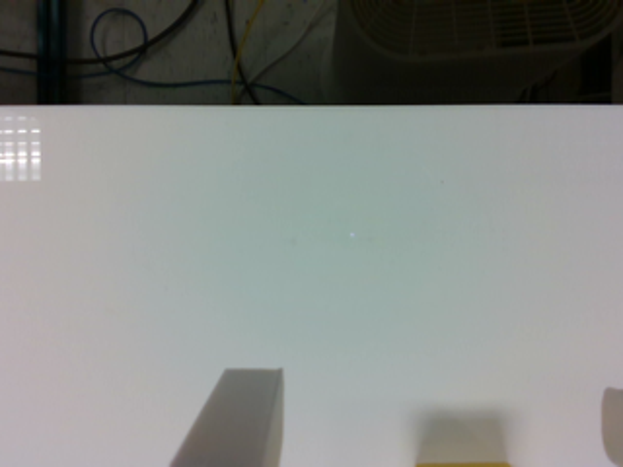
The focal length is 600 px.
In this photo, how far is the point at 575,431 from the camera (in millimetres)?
317

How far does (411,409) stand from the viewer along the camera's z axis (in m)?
0.32

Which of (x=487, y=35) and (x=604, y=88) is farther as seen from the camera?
(x=604, y=88)

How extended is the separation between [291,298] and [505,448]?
5.40 inches

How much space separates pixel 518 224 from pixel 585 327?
0.06 m

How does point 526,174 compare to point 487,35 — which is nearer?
point 526,174

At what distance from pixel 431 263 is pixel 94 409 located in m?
0.19

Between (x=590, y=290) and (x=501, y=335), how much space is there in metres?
0.05

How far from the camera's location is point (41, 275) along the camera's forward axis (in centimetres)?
31.4

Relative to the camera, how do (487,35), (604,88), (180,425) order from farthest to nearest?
(604,88) → (487,35) → (180,425)

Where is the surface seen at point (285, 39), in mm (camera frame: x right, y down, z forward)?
(-56, -390, 1214)

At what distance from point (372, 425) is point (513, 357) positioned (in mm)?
82

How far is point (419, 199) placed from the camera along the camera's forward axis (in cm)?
31.6

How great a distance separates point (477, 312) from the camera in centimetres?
31.6

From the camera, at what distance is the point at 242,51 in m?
1.21

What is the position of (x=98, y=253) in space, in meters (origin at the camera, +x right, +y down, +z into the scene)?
(-0.112, 0.011, 0.314)

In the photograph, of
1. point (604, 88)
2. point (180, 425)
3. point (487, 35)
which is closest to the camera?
point (180, 425)

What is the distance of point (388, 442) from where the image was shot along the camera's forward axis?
0.32m

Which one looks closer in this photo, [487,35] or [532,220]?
[532,220]

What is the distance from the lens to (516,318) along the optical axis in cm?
31.6

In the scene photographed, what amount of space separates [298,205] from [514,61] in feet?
2.18

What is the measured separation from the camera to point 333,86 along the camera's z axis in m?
1.14

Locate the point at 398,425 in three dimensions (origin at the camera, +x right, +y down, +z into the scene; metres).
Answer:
(0.045, 0.101, 0.316)
